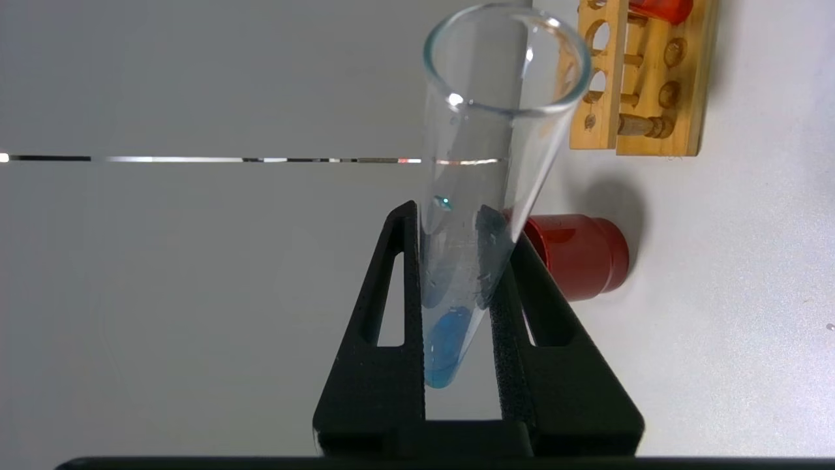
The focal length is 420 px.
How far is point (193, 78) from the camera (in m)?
0.377
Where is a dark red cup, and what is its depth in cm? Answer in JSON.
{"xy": [578, 242], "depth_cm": 34.3}
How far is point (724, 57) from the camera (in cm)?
28.0
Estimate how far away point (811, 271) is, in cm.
24.2
